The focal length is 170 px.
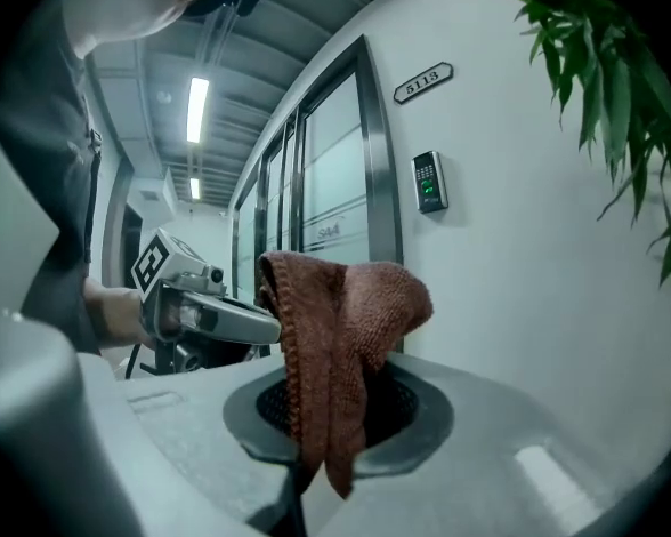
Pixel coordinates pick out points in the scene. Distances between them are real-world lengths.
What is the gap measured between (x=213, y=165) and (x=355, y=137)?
431.8 centimetres

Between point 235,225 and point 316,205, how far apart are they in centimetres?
346.7

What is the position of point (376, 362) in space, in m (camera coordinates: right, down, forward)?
(0.016, 0.038, 0.064)

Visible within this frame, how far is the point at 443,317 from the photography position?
433mm

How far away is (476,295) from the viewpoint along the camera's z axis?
1.190 ft

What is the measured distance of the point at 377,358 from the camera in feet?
0.210

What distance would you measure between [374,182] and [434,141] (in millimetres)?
254

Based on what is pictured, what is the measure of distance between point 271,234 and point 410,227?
1.645 meters

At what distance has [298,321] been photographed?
66mm

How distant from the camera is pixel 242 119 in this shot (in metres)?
2.209

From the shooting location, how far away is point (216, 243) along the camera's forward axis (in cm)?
437.4

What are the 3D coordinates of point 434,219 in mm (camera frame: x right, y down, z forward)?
(292, -142, 455)

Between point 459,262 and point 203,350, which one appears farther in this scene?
point 459,262

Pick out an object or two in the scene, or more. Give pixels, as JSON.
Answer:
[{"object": "number plate", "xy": [423, 82]}, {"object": "cloth", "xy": [338, 314]}]

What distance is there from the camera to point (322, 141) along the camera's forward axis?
103.4 centimetres

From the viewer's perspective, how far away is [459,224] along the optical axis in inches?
15.60

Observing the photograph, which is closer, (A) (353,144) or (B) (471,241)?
(B) (471,241)

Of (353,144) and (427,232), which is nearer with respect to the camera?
(427,232)
